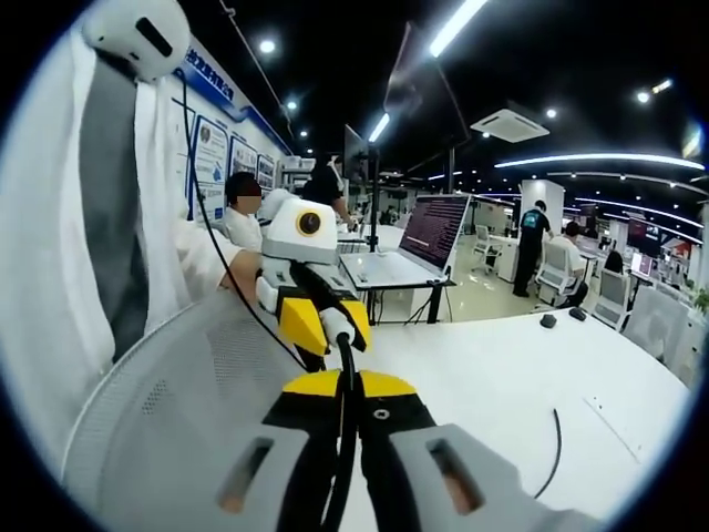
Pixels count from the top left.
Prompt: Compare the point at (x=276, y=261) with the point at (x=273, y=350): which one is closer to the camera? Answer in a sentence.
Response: The closer one is the point at (x=276, y=261).

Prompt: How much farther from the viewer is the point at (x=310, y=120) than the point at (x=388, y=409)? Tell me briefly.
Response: 373.9 centimeters, approximately.

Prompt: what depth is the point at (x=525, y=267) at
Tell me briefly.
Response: Approximately 282.3 centimeters.

